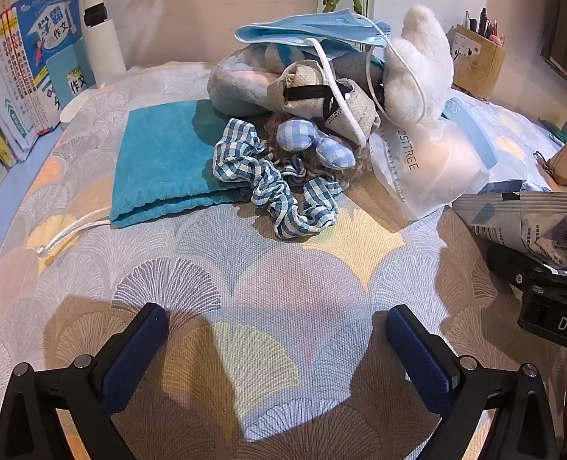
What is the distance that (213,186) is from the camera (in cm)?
13.4

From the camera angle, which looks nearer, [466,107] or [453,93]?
[466,107]

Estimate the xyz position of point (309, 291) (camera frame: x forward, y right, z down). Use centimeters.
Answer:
(11.5, 1.2, 2.8)

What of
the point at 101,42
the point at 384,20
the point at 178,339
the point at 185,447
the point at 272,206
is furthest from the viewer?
the point at 384,20

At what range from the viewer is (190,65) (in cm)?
28.0

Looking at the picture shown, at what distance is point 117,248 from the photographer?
122 millimetres

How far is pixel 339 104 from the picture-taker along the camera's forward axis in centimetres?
11.1

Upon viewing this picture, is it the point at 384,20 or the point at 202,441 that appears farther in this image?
the point at 384,20

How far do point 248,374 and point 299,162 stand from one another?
10.4 cm

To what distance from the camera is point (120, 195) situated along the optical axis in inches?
5.12

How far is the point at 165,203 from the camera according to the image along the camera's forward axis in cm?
13.1

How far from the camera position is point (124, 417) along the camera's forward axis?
0.073 metres

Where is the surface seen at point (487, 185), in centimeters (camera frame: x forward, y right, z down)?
(13.2, 13.6, -3.0)

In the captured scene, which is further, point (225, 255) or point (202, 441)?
point (225, 255)

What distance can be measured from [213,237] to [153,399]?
3.32 inches

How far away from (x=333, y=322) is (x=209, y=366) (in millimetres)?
55

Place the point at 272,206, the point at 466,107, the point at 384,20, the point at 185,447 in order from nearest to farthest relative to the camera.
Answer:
the point at 185,447, the point at 272,206, the point at 466,107, the point at 384,20

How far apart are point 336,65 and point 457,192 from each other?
0.102m

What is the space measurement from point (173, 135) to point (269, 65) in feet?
0.281

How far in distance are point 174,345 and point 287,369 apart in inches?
1.93

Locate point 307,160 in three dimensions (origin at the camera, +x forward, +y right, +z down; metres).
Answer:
(0.133, 0.013, -0.037)

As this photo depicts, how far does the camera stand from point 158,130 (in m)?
0.172

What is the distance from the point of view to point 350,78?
0.128m
